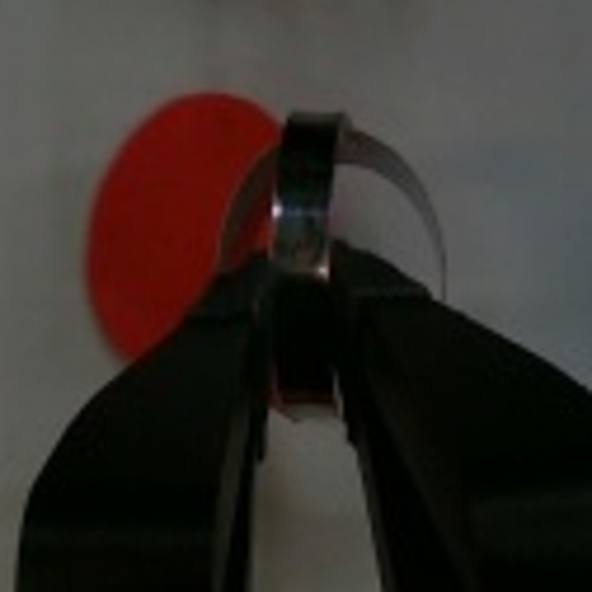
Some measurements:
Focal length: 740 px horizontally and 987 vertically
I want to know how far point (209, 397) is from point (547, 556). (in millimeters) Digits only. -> 40
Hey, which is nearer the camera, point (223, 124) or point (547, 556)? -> point (547, 556)
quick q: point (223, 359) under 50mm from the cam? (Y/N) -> N
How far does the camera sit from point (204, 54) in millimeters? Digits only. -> 260
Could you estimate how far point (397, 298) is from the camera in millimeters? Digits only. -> 116
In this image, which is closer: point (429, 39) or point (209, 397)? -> point (209, 397)
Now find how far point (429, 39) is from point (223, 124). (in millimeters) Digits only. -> 74
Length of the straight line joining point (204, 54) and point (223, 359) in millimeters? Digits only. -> 177
